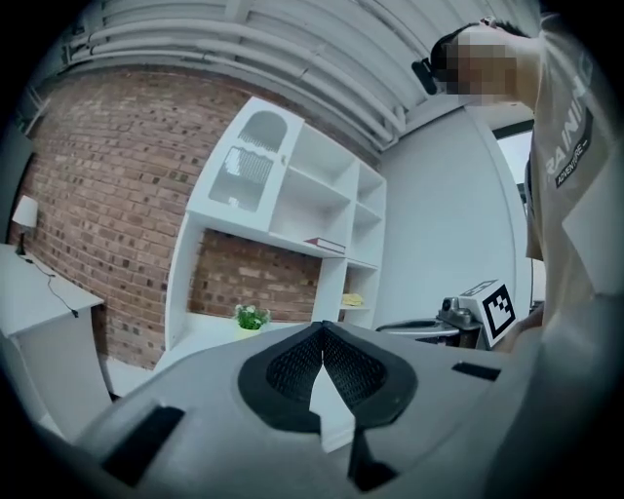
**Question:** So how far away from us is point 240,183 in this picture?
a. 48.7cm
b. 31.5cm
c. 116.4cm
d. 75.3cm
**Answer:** a

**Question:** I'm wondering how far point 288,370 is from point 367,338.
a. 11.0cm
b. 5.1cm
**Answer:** b

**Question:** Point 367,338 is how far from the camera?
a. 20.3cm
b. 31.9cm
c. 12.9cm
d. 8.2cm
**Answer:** d

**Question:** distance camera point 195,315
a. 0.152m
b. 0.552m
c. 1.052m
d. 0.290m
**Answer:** b

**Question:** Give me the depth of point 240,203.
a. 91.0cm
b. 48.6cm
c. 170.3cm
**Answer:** b

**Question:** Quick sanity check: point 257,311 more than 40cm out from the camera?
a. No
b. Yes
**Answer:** b

